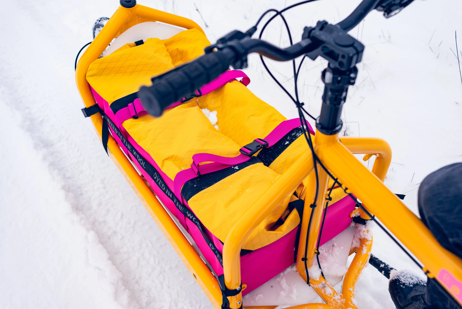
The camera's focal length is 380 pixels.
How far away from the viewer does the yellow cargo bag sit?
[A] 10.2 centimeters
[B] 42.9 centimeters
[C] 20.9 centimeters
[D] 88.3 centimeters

D

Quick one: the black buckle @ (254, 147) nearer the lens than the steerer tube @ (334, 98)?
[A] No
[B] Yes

A

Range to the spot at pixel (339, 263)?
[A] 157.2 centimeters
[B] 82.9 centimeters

B

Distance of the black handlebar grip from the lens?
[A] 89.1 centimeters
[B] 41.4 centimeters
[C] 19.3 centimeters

B

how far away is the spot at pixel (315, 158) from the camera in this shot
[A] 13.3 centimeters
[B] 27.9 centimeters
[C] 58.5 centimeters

C

